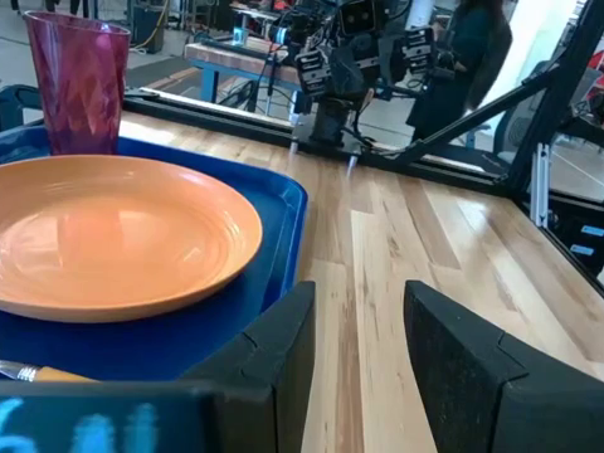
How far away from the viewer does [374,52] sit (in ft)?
1.75

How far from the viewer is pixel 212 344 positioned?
0.29 meters

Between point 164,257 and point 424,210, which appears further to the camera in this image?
point 424,210

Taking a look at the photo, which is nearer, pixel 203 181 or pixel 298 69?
pixel 203 181

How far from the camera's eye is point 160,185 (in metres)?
0.45

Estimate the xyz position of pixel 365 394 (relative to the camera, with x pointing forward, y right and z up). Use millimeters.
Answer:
(280, 45, -117)

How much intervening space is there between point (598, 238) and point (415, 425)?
27.72 inches

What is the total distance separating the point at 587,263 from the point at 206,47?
1.55m

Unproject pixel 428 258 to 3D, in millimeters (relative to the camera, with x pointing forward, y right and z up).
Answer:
(474, 150, -38)

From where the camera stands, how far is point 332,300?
1.210 feet

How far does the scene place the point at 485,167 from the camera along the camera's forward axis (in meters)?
0.83

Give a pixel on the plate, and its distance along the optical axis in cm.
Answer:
(86, 246), 35.2 cm

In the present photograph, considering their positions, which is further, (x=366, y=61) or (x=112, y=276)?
(x=366, y=61)

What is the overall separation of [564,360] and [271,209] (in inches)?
13.64

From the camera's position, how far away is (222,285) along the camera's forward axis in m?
0.30

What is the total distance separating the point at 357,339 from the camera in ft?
1.08

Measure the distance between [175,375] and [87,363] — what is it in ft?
0.18

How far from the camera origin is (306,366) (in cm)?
8.6
